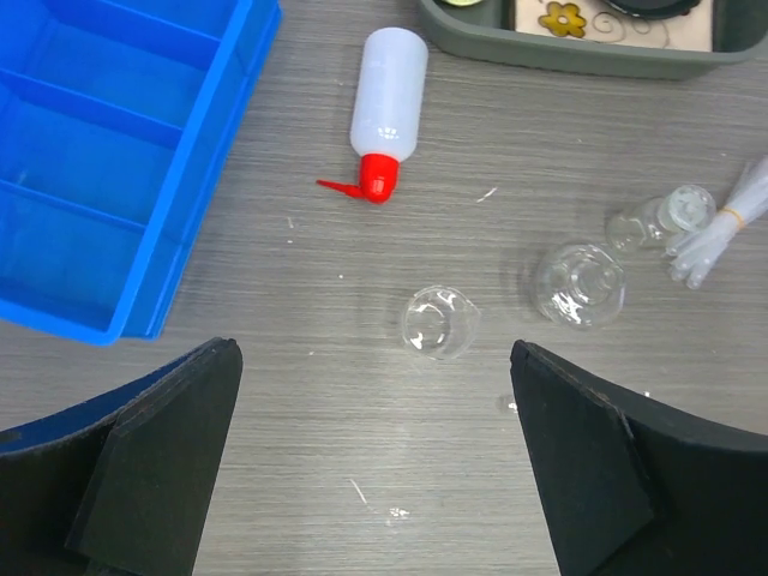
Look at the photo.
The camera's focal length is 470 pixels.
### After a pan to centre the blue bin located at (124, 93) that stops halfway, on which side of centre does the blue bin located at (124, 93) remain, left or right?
left

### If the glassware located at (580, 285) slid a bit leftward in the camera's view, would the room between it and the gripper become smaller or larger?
smaller

